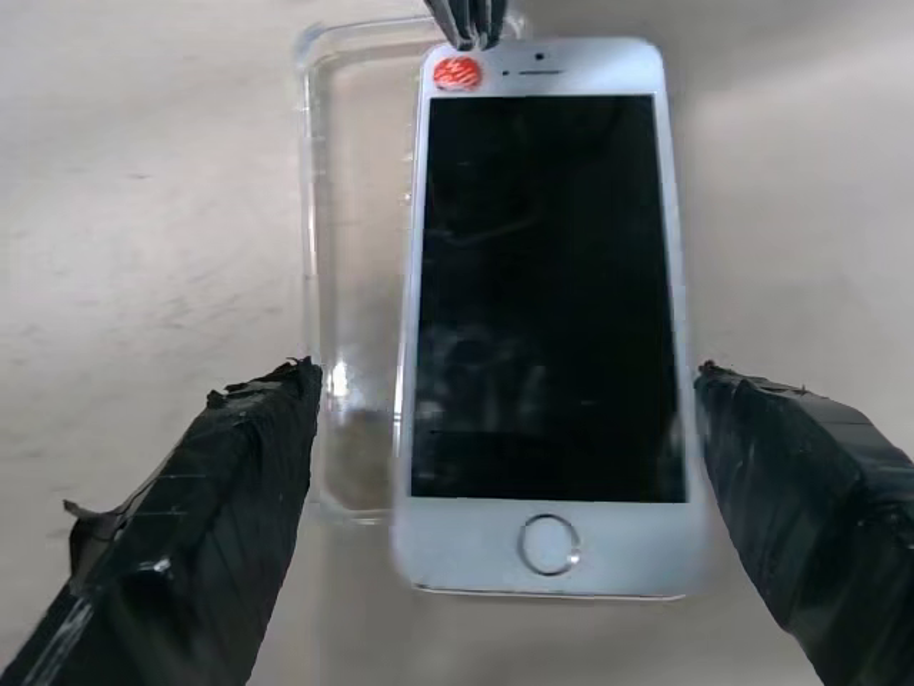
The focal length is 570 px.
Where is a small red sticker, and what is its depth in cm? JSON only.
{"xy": [454, 73], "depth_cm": 13.2}
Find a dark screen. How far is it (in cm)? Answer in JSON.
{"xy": [543, 306], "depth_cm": 10.9}
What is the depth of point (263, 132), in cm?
14.2
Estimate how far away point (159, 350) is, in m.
0.125
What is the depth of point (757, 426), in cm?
7.9
